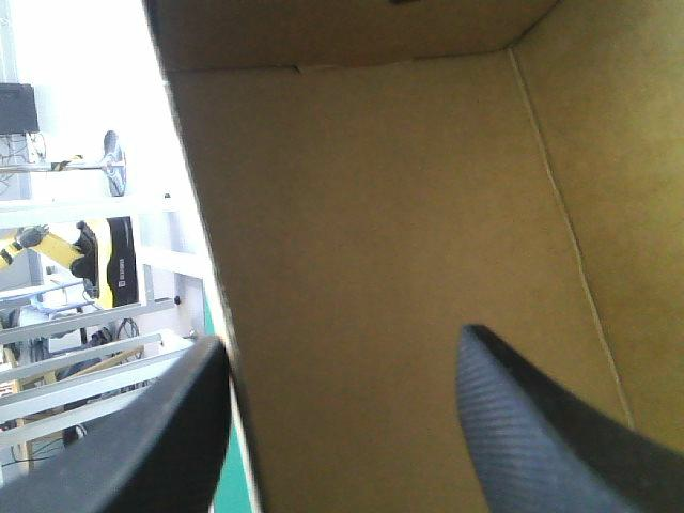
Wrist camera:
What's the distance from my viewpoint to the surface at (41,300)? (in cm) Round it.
329 centimetres
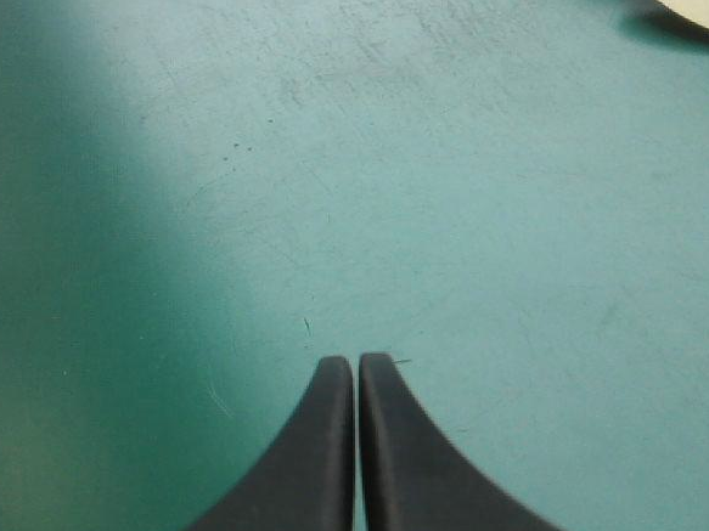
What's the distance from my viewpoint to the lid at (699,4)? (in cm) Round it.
40 centimetres
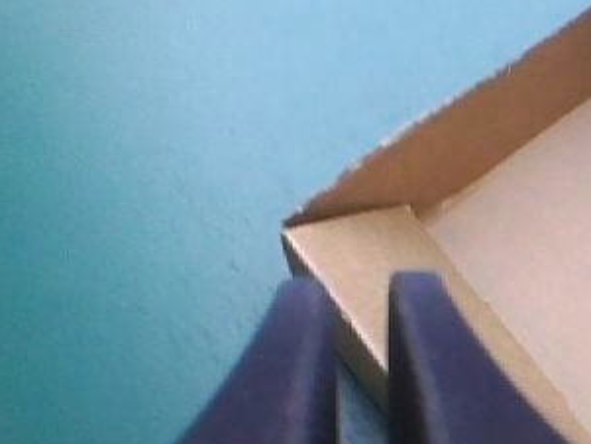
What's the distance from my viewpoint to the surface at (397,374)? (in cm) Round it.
10 centimetres
